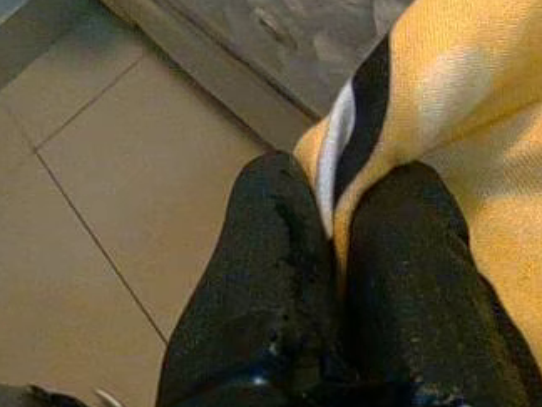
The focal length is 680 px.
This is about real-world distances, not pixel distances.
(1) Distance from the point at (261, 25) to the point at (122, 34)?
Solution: Around 27.0 inches.
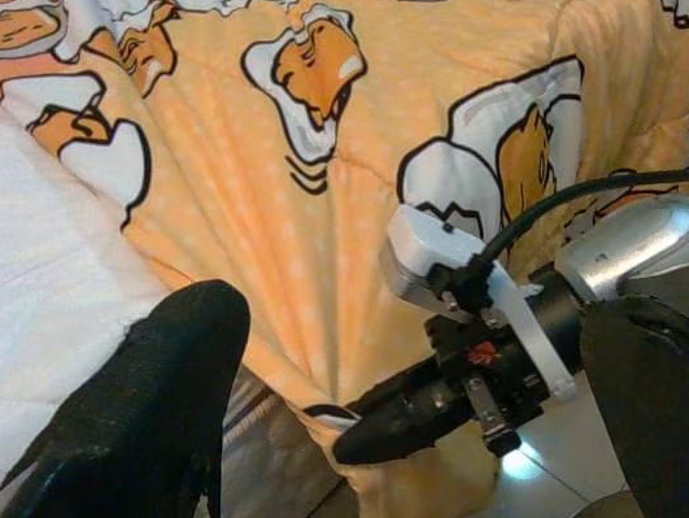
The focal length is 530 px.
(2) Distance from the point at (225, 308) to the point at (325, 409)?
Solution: Around 7.1 inches.
